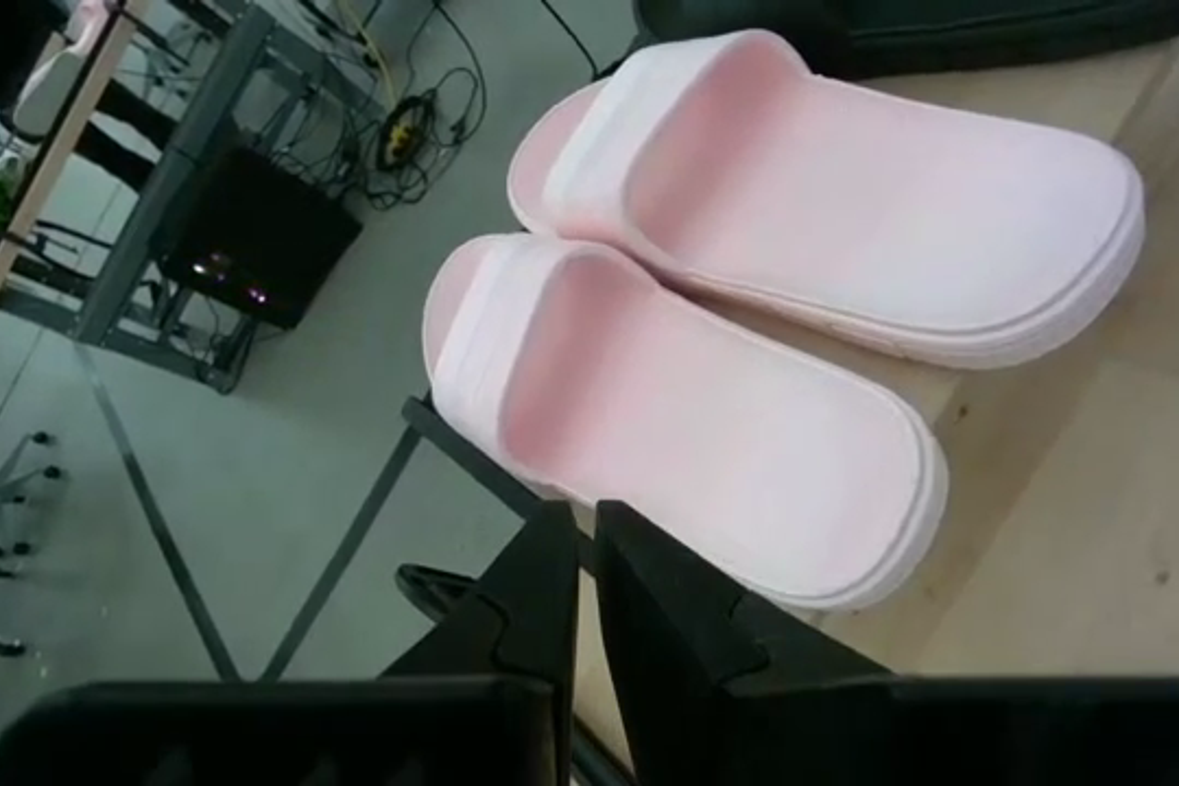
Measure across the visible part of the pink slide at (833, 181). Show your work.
True size ≈ 8.8 cm
Opposite edges: (789, 317), (864, 89)
Size in the image = √((864 - 789)² + (317 - 89)²) = 240 px
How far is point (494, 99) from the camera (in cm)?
216.4
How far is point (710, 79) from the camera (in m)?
0.255
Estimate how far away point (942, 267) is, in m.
0.212
